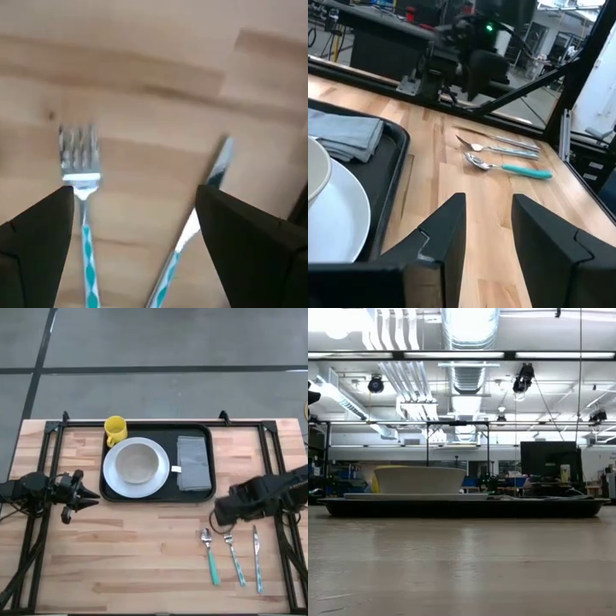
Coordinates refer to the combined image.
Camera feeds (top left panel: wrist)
### With a tolerance of 3 centimetres, is the gripper pointed at the fork at <79, 154>? Answer yes or no.
no

### Tool tip moves 5 centimetres along its heading. Still short of the fork at <79, 154> afterwards? Answer yes or no.
yes

